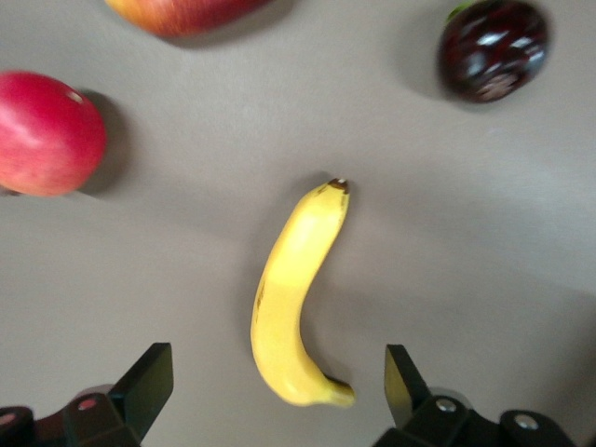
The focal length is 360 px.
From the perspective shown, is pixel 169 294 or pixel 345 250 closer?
pixel 345 250

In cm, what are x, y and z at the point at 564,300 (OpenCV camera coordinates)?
(21.0, 5.8, 28.4)

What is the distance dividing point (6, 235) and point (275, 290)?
241 millimetres

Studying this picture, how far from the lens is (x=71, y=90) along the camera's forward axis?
0.235 m

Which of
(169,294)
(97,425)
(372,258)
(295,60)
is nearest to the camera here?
(97,425)

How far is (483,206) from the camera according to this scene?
271mm

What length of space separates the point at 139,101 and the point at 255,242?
13.9 centimetres

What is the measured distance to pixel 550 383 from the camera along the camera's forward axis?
0.303 meters

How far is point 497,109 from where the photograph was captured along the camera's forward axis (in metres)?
0.254

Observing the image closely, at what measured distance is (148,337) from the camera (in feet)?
1.055

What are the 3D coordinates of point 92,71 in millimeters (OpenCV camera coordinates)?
(-156, -117, 268)

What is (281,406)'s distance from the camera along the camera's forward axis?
32.9 centimetres

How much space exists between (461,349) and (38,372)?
0.387 m

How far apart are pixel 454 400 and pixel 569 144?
23.7 cm

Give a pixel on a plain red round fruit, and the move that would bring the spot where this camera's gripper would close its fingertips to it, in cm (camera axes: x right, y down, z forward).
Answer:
[47, 136], offset (-14.3, -11.7, 5.2)

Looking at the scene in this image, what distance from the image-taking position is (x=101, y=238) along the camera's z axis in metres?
0.301

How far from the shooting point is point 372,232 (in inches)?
11.12

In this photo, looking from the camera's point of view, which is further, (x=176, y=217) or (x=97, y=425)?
(x=176, y=217)

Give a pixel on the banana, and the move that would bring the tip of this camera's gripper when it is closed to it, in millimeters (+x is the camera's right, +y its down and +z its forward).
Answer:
(295, 292), offset (6, -15, 98)
